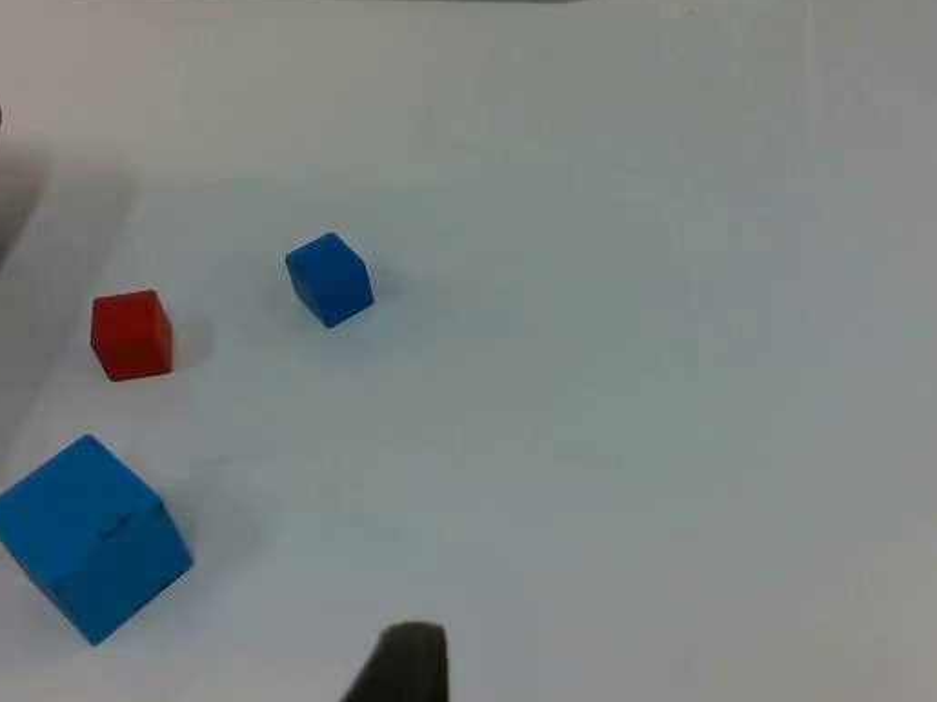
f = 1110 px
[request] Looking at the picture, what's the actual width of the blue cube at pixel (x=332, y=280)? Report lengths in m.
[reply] 0.036 m
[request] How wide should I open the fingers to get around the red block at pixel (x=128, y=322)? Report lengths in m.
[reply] 0.036 m
